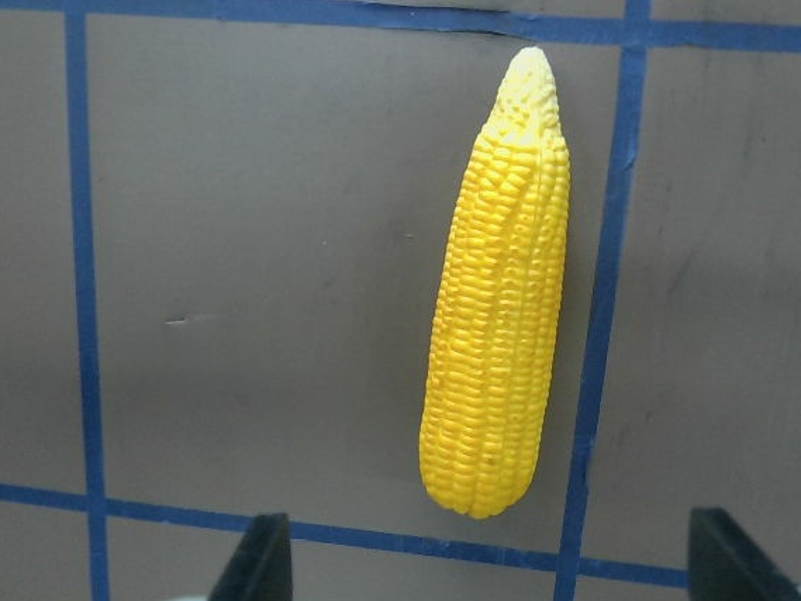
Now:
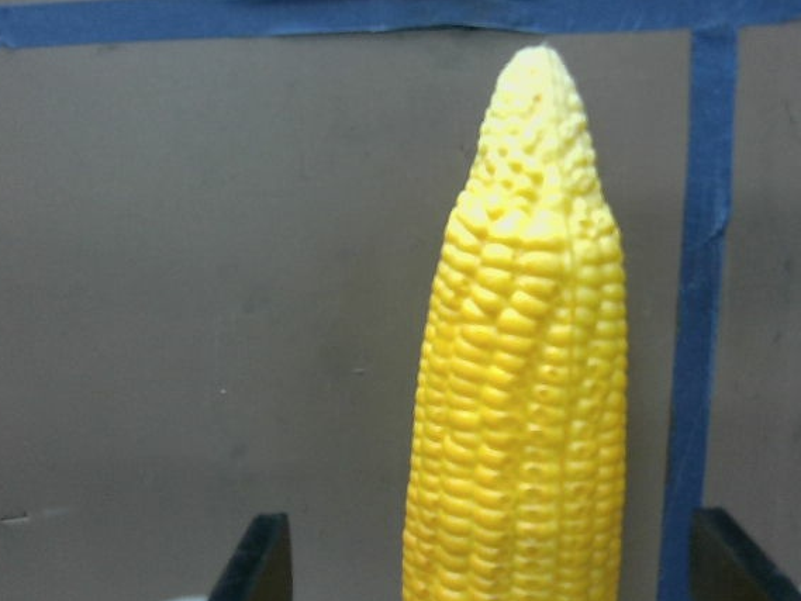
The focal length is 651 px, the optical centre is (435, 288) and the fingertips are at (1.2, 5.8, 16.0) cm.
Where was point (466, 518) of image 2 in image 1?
[472, 297]
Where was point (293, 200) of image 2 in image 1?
[382, 126]
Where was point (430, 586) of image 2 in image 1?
[448, 341]
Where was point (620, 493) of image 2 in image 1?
[557, 300]
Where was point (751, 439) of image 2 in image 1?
[641, 293]
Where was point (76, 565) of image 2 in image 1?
[211, 354]
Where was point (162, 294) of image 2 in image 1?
[294, 179]
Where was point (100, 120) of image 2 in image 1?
[271, 68]
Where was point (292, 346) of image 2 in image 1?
[371, 217]
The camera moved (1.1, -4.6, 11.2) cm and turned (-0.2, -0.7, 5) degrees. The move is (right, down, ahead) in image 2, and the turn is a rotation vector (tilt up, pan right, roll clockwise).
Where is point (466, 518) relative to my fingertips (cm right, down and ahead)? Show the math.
Match in image 1: (472, 297)
Lens distortion: small
Without the rotation = (472, 297) rotated by (0.2, 0.7, -5) degrees = (481, 291)
Parallax in y = 291 - 518 = -227 px
Pixels from centre = 291 - 288 = 3 px
Depth = (focal length * move down - pixels from centre * move ahead) / parallax = (651 * (-4.6) - 3 * 11.2) / (-227) = (-2994.6 - 33.6) / (-227) = -3028.2 / (-227) = 13.3 cm
Right of the camera = (x - centre x) * depth / focal length = (466 - 435) * 13.3 / 651 = 0.6 cm
Down from the camera = (y - centre y) * depth / focal length = (518 - 288) * 13.3 / 651 = 4.7 cm
Offset = (right, down, depth) - fingertips = (0.6, 4.7, 13.3) - (1.2, 5.8, 16.0) = (-0.6, -1.1, -2.7) cm
Between the fingers? maybe
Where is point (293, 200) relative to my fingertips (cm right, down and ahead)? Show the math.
Match in image 1: (382, 126)
Lens distortion: small
Without the rotation = (382, 126) rotated by (0.2, 0.7, -5) degrees = (376, 129)
Parallax in x = 376 - 293 = 83 px
Pixels from centre = 376 - 435 = -59 px
Depth = (focal length * move right - pixels from centre * move ahead) / parallax = (651 * 1.1 - (-59) * 11.2) / 83 = (716.1 - (-660.8)) / 83 = 1376.9 / 83 = 16.6 cm
Right of the camera = (x - centre x) * depth / focal length = (293 - 435) * 16.6 / 651 = -3.6 cm
Down from the camera = (y - centre y) * depth / focal length = (200 - 288) * 16.6 / 651 = -2.2 cm
Offset = (right, down, depth) - fingertips = (-3.6, -2.2, 16.6) - (1.2, 5.8, 16.0) = (-4.8, -8.0, 0.6) cm
Between the fingers? no
